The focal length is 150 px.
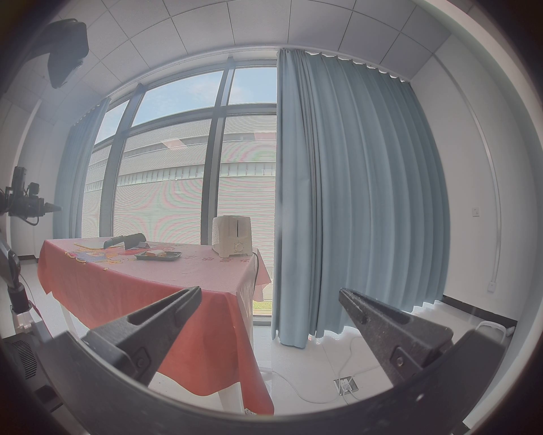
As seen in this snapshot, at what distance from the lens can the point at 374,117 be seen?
1.017m

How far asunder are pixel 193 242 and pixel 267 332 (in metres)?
0.996

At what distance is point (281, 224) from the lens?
972mm

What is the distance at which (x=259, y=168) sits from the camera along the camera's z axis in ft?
3.906

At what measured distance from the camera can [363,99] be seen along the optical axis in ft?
3.400

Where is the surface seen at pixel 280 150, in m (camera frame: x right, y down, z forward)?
(0.067, -0.487, 1.011)

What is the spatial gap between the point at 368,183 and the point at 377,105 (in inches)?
34.51

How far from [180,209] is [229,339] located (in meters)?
1.287

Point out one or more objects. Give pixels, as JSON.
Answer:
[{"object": "floor socket", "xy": [344, 385]}]

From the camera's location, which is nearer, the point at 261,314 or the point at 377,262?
the point at 377,262

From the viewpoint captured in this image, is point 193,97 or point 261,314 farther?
point 193,97

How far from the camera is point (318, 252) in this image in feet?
3.196

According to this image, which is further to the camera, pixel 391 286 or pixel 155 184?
pixel 155 184

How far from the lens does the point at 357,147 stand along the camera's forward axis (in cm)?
101.9

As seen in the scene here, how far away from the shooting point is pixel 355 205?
99.6 centimetres

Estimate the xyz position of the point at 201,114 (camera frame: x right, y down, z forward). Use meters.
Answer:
(-0.704, -1.038, 1.211)

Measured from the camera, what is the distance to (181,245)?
2.468 ft

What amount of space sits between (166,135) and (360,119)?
6.356 ft
